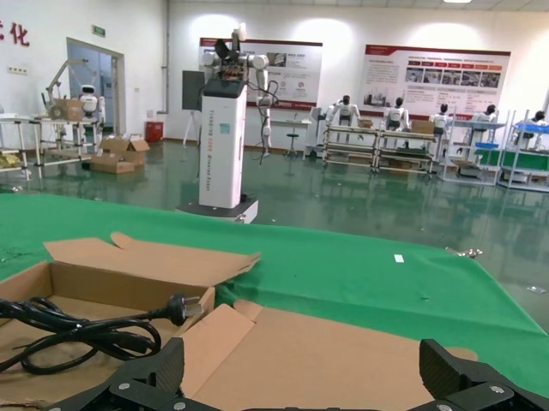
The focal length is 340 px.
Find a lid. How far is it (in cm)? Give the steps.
Pixel: (180, 265)
Opposite edges: (46, 242), (242, 272)
Size in pixels = sqrt((242 - 46)**2 + (272 - 242)**2) = 198 px
Physical size ~ 31.6 cm
Depth = focal length * physical size / size in pixels = 340 * 31.6 / 198 = 54.3 cm
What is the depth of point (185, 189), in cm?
412.0
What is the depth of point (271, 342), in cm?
40.9
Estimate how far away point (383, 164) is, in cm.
600.8
